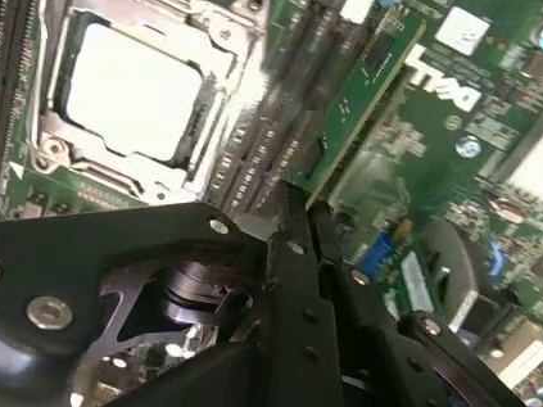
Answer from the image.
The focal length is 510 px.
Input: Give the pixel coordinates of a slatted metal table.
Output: Not visible.
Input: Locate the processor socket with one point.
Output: (126, 84)
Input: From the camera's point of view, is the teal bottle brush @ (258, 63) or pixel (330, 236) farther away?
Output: No teal bottle brush in view.
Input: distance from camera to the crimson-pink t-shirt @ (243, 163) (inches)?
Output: Not in frame.
